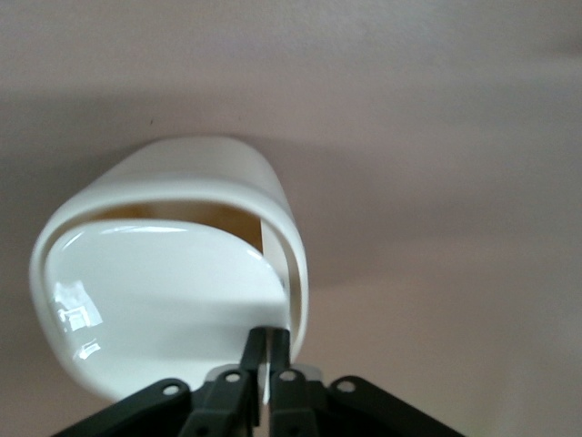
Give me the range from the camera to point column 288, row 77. 255 mm
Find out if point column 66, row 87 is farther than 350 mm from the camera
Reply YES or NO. NO
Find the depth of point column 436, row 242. 334 mm
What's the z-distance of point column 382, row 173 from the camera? 296 mm
